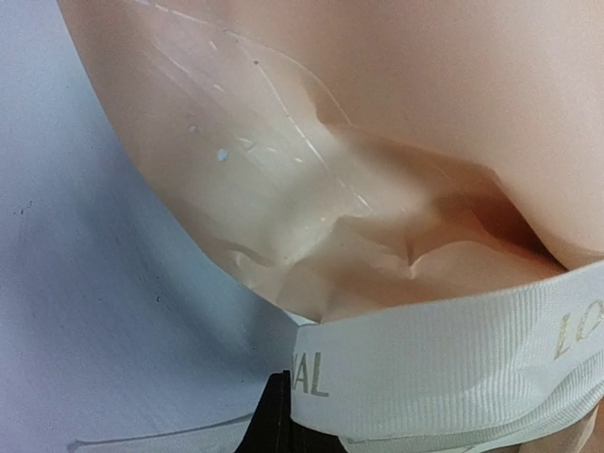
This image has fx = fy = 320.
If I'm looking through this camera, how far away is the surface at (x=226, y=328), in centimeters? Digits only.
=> 10.0
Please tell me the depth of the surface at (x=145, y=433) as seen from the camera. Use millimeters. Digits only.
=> 94
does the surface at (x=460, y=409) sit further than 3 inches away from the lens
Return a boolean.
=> false
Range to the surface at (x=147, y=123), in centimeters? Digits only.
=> 9.6
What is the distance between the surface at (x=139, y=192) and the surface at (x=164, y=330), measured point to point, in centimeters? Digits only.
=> 4.7
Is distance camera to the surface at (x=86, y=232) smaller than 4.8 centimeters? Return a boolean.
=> false
